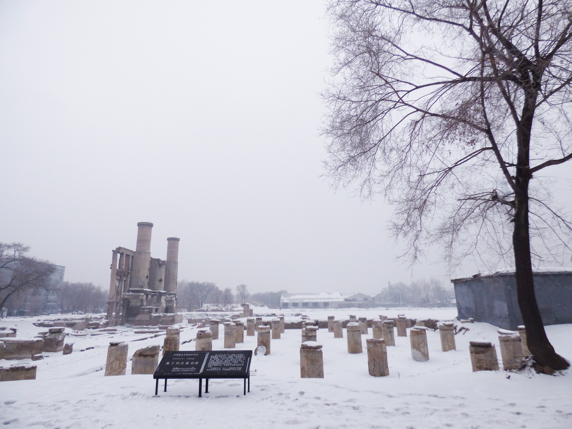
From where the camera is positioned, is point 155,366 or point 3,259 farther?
point 3,259

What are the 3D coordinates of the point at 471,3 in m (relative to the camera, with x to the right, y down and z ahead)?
(2.94, -3.34, 5.02)

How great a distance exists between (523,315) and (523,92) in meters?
3.71

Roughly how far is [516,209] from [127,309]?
35813 millimetres

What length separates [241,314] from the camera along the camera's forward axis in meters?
37.9

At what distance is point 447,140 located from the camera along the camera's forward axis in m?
5.77

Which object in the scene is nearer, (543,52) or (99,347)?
(543,52)

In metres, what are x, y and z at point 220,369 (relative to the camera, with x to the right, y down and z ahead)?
(-1.01, 2.37, 4.85)

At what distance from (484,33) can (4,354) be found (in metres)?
17.0

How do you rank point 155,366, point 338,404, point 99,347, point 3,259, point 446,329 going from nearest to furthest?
point 338,404, point 155,366, point 446,329, point 99,347, point 3,259

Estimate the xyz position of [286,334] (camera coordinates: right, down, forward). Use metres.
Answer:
(0.05, 5.91, 15.62)

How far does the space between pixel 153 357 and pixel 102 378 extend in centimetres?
122

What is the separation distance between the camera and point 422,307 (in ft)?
225

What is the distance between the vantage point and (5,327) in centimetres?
2059

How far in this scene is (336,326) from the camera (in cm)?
1384

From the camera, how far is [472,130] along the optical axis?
5.66m

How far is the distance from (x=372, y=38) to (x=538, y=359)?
6.18 m

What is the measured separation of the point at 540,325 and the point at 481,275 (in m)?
8.64

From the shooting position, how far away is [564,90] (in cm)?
469

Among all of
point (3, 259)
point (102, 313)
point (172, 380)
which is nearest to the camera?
point (172, 380)

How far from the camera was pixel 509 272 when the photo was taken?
11398mm

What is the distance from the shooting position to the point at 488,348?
5.63 metres

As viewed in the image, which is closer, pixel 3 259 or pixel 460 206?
pixel 460 206
